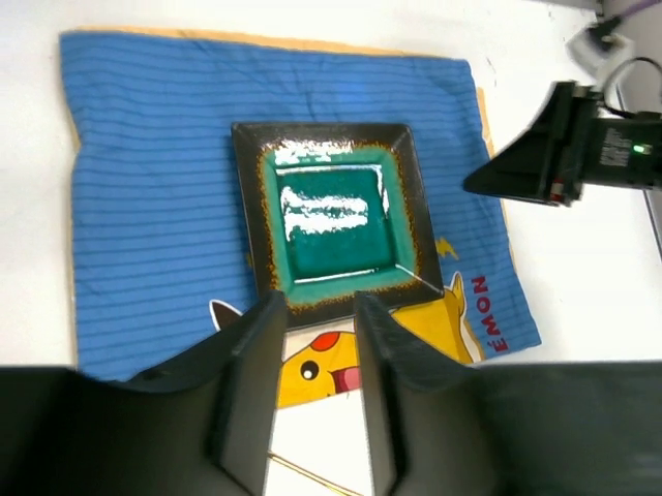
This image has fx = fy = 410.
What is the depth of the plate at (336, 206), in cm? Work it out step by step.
True span ≈ 19.4 cm
Edges: (317, 123), (353, 303)
Span in the image = √((353 − 317)² + (303 − 123)²) = 184 px
Distance = focal length × true span / span in the image = 410 × 19.4 / 184 = 43.2 cm
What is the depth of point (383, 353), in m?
0.086
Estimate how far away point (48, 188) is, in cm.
34.4
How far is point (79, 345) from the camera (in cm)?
32.8
